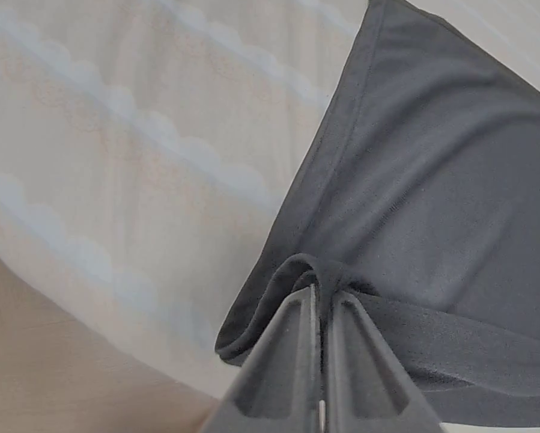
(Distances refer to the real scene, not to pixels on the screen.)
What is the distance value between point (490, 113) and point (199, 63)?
24.3 centimetres

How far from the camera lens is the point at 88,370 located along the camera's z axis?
150 millimetres

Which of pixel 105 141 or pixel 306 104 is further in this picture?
pixel 306 104

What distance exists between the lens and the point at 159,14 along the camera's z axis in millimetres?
174

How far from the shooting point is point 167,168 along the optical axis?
0.546 feet

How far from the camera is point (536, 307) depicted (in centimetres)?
20.0

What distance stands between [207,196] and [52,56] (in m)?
0.129

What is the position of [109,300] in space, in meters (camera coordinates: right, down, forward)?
(-0.081, 0.044, 0.155)

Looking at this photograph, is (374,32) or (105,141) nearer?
(105,141)

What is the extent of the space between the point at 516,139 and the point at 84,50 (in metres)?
0.348

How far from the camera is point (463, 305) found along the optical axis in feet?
0.600

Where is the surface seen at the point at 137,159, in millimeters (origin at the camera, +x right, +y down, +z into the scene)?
(-71, -28, 162)

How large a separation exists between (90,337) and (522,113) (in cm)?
38.2

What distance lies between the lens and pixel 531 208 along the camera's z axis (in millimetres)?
215

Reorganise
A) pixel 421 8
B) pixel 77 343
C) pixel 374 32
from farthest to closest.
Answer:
pixel 421 8 > pixel 374 32 > pixel 77 343

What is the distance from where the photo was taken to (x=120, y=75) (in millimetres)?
164

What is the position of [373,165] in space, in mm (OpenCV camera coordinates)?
(64, -30, 185)

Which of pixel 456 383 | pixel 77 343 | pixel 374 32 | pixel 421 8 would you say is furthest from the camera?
pixel 421 8

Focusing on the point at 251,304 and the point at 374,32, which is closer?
the point at 251,304

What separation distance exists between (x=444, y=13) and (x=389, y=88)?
0.505 feet

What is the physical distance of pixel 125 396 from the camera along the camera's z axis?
5.97 inches

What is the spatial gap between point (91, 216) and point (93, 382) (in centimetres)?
8.5

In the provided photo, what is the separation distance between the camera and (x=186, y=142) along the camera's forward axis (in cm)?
17.0
